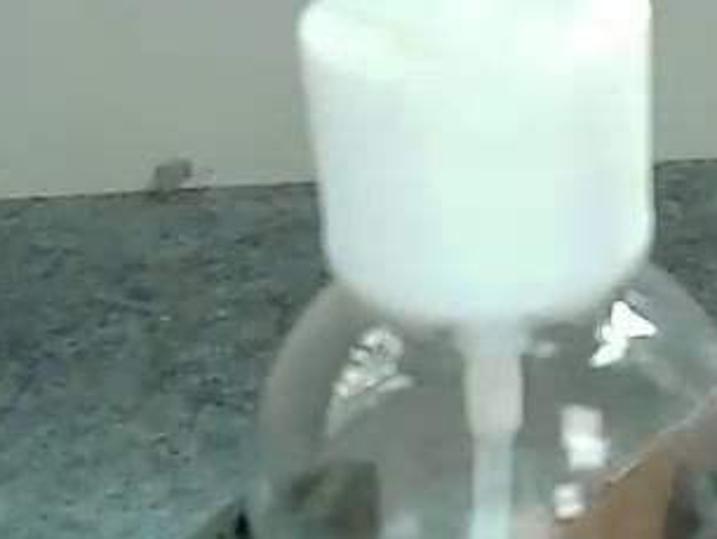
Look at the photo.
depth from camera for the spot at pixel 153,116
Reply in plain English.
29.7 centimetres, roughly.
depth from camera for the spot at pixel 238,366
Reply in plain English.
23.7 centimetres, roughly.
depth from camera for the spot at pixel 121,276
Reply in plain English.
27.0 centimetres, roughly.
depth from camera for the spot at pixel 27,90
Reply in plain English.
29.3 centimetres, roughly.
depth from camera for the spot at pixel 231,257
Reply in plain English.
27.4 centimetres, roughly.
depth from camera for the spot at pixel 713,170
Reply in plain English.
29.8 centimetres, roughly.
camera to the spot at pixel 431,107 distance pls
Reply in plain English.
That's 6.2 centimetres.
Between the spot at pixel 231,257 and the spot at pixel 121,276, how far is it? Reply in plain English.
roughly 2.6 centimetres
